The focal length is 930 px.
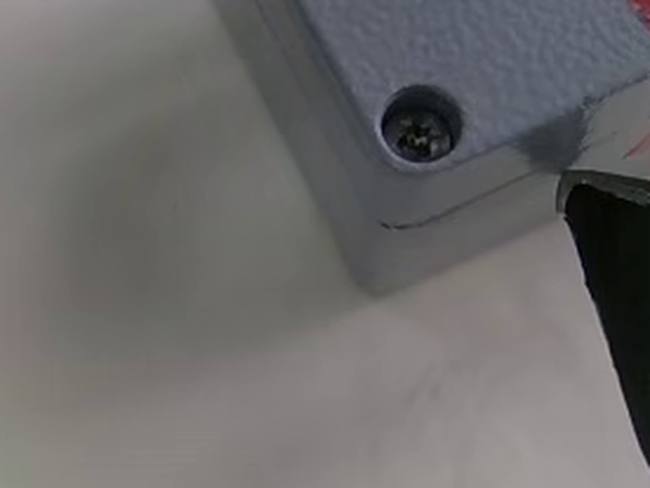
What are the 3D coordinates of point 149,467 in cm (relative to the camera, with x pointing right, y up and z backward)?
(-2.5, -3.1, -12.9)

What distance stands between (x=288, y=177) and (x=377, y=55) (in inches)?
2.12

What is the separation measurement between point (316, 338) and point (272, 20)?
0.050 metres

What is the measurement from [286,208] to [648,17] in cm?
6.5

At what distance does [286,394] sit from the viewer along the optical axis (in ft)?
0.436

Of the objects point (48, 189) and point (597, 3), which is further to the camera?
point (48, 189)

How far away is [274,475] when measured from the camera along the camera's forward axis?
13.0 cm

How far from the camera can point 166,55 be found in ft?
0.484

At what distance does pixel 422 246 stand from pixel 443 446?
33mm

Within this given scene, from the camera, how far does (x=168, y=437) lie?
0.130 metres

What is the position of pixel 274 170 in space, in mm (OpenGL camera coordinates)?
(-8, 11, -142)

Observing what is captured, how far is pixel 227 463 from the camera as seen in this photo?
0.427ft

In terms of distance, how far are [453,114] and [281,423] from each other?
0.197 feet

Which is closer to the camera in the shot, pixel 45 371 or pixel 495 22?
pixel 495 22

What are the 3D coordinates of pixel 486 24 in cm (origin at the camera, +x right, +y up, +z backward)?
(1.5, 2.1, -9.1)

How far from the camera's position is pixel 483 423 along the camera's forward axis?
131mm

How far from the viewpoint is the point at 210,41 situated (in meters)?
0.149

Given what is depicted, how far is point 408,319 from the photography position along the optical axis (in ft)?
0.446

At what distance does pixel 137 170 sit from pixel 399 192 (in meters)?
0.061

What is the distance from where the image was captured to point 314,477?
0.130 meters

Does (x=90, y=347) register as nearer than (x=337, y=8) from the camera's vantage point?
No
